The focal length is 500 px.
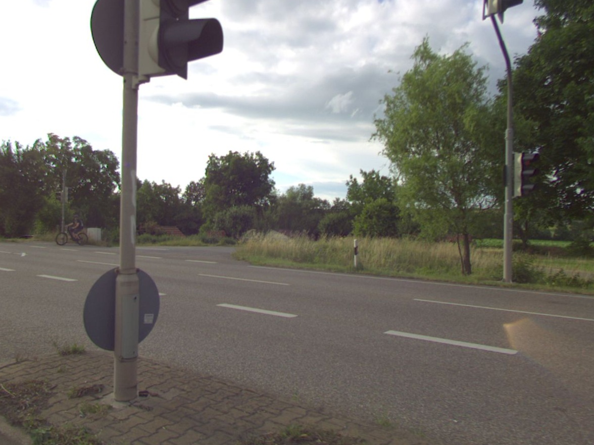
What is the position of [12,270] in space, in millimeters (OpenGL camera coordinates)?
(-7830, -1303, -13020)

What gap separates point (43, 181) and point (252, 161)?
3972cm

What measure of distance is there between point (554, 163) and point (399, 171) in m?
5.22

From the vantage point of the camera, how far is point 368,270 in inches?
639

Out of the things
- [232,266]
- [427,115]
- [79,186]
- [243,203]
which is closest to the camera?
[232,266]

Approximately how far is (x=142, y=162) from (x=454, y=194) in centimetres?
1866

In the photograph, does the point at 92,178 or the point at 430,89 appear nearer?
the point at 430,89

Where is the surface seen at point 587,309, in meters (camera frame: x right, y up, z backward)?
(5.16, -1.50, -9.99)

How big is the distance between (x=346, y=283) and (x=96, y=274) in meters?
6.45

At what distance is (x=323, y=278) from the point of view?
14197 mm

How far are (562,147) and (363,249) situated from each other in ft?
36.6

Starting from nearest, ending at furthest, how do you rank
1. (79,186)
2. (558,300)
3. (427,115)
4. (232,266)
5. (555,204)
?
1. (558,300)
2. (232,266)
3. (427,115)
4. (555,204)
5. (79,186)

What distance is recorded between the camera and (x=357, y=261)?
2560 centimetres

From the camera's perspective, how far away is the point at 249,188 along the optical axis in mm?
70003

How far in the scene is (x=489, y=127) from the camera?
17972 mm

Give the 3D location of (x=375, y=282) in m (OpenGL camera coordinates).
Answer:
(1.98, -1.51, -13.51)

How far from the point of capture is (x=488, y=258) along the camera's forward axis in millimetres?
27990

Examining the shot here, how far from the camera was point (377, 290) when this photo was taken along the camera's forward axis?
11691 mm

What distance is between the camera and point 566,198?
23.6 metres

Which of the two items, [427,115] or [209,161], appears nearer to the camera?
[427,115]

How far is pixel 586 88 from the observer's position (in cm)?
1877

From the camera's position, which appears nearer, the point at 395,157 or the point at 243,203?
the point at 395,157

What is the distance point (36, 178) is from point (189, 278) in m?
26.9
